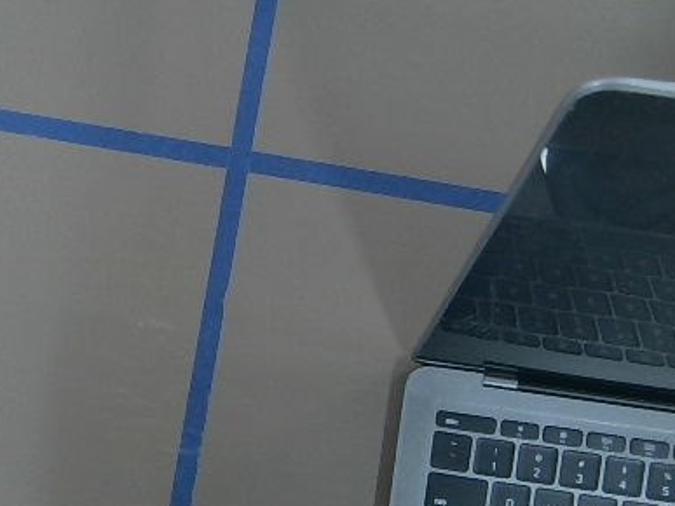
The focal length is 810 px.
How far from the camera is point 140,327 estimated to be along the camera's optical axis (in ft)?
1.22

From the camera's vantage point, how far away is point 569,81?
377 mm

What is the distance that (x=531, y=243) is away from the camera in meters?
0.25

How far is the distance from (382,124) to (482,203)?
5.8 centimetres

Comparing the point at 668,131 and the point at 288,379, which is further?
the point at 288,379

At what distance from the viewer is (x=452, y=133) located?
1.231 feet

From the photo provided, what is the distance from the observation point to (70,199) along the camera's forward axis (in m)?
0.37

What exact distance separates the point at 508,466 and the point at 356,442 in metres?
0.07

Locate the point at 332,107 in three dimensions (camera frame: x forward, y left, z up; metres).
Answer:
(0.372, 0.003, 0.067)

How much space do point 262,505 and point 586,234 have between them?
0.21 metres

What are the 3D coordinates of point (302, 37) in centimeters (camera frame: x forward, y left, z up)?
(37.1, 1.6, 9.9)

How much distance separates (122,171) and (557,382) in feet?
0.72

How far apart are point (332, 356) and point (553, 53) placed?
17.1 centimetres

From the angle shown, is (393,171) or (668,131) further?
(393,171)

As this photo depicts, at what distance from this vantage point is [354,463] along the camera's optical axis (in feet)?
1.24

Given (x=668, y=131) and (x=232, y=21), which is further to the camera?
(x=232, y=21)

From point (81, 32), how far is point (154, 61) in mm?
37

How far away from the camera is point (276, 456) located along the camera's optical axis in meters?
0.38

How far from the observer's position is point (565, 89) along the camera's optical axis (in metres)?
0.38

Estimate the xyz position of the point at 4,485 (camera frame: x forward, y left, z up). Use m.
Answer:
(0.369, 0.156, -0.109)

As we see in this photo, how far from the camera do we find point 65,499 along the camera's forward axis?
0.37 m
